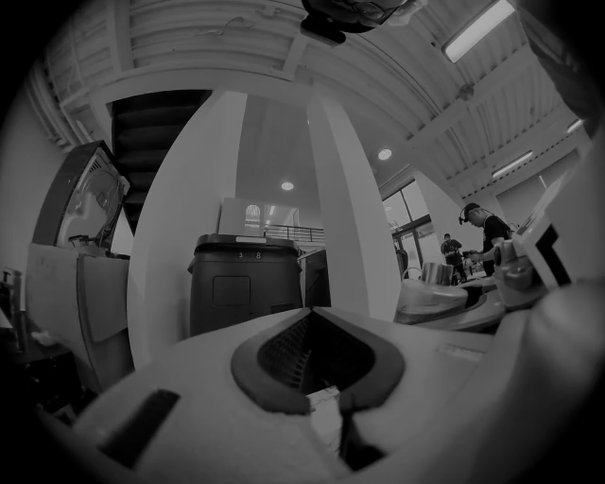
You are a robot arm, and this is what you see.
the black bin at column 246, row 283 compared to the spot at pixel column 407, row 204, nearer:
The black bin at column 246, row 283.
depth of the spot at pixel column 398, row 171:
477 centimeters.
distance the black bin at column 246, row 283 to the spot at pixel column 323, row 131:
94 centimeters.
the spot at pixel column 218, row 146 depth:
111 centimeters.
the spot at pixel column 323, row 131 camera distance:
76 centimeters.
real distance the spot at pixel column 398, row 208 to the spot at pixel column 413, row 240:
146 centimeters.
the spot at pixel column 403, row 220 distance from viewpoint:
513 centimeters.
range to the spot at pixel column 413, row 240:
487 centimeters.
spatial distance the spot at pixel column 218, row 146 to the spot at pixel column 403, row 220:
622 centimeters.
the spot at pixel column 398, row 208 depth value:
530 centimeters.
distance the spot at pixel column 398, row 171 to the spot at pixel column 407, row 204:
137 centimeters.
